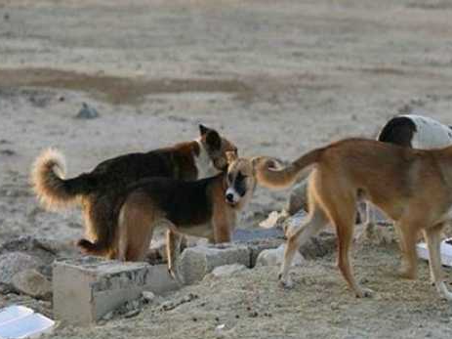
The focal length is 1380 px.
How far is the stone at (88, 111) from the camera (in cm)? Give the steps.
Edge pixels: (75, 114), (99, 114)
Actual span ≈ 33.2 cm
Span in the image = 99 − 75 = 24 px
Distance from the camera = focal length × actual span ÷ span in the image = 1380 × 33.2 ÷ 24 = 1909.0 cm
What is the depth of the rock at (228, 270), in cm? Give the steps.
Edge pixels: (209, 274), (246, 267)
Actual span ≈ 27.4 cm
Span in the image = √((246 − 209)² + (274 − 267)²) = 38 px
Distance from the camera = focal length × actual span ÷ span in the image = 1380 × 27.4 ÷ 38 = 995.1 cm
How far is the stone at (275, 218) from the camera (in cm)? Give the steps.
Edge pixels: (266, 228), (284, 211)
Actual span ≈ 23.7 cm
Span in the image = √((284 − 266)² + (228 − 211)²) = 25 px
Distance from the camera = focal length × actual span ÷ span in the image = 1380 × 23.7 ÷ 25 = 1308.2 cm
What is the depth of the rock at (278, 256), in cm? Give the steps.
Edge pixels: (256, 260), (304, 258)
Actual span ≈ 36.2 cm
Span in the image = √((304 − 256)² + (260 − 258)²) = 48 px
Distance from the camera = focal length × actual span ÷ span in the image = 1380 × 36.2 ÷ 48 = 1040.8 cm
